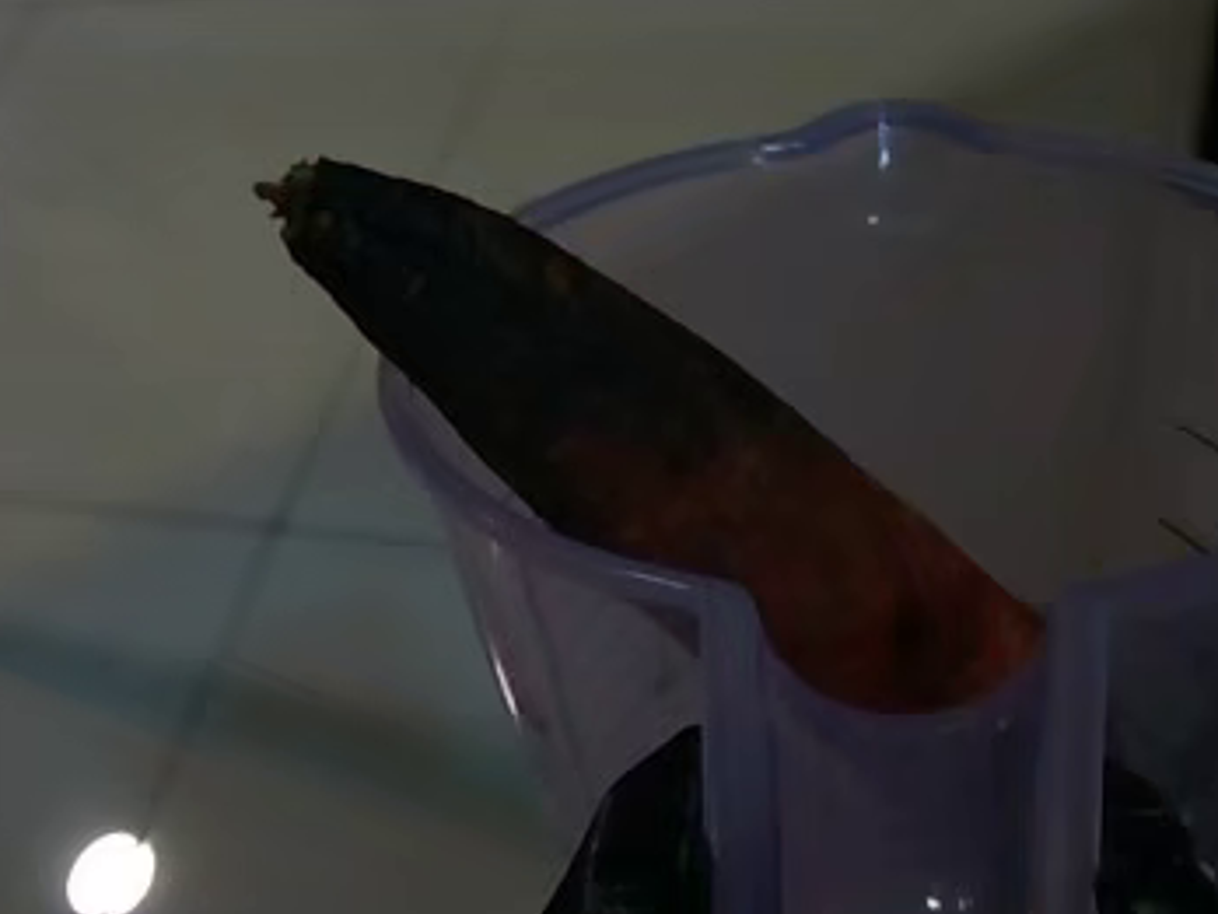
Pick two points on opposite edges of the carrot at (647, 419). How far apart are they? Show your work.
Physical span: about 1.9 cm
Endpoints: (568, 534), (701, 341)
Span in the image = sqrt((701 - 568)^2 + (534 - 341)^2) = 234 px
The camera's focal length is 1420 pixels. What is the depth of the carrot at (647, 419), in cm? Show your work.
Depth = focal length * physical span / span in the image = 1420 * 1.9 / 234 = 11.5 cm
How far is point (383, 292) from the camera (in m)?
0.102
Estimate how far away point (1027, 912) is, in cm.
8.5
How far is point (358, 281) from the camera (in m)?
0.102
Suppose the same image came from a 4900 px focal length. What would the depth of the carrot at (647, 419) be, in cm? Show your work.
Depth = focal length * physical span / span in the image = 4900 * 1.9 / 234 = 39.8 cm
